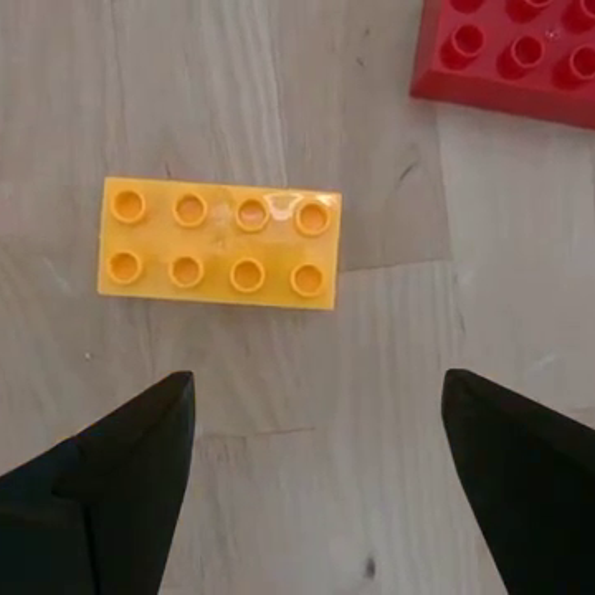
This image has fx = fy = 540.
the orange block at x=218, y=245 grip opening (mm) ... 30
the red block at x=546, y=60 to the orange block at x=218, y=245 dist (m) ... 0.102
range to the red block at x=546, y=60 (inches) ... 5.6
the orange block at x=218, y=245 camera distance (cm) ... 13.9
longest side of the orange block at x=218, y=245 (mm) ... 62
